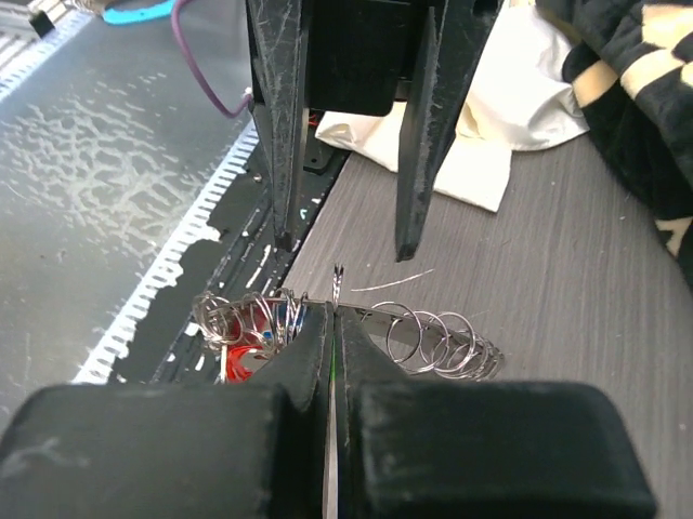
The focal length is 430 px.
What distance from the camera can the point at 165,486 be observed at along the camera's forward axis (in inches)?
1.17

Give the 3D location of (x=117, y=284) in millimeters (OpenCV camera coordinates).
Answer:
(-216, 20, 409)

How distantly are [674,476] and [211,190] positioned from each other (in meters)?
0.476

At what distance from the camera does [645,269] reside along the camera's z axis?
392 mm

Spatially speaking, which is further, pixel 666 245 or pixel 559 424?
pixel 666 245

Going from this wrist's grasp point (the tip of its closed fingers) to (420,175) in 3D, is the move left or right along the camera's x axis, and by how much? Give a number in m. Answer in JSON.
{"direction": "right", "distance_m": 0.028}

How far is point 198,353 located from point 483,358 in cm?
24.0

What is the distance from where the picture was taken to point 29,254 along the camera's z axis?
1.413 ft

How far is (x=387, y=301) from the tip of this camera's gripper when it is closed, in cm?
24.5

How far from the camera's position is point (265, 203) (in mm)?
449

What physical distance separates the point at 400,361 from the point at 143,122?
422mm

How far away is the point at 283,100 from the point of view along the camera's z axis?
13.2cm

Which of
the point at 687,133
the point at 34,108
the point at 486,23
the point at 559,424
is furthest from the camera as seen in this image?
the point at 34,108

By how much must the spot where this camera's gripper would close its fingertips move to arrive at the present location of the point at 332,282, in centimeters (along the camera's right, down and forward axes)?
(-0.5, -0.1, 25.1)

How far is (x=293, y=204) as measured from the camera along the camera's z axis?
0.451 feet

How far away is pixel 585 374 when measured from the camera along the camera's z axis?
0.348 metres

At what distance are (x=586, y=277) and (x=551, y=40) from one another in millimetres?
270

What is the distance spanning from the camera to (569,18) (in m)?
0.446

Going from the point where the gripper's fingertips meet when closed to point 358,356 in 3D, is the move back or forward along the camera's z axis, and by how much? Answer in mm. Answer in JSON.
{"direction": "back", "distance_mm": 53}

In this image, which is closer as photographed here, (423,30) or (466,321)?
(423,30)

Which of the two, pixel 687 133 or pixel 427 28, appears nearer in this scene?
pixel 427 28

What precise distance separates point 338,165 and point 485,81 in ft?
0.585

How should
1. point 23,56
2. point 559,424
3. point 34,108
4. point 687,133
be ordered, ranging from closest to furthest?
point 559,424 → point 687,133 → point 34,108 → point 23,56

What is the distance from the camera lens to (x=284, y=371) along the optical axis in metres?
0.088

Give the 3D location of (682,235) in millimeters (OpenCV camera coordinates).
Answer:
(301, -26, 370)

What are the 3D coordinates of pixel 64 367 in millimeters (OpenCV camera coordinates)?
(-244, 91, 371)

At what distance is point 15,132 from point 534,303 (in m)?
0.628
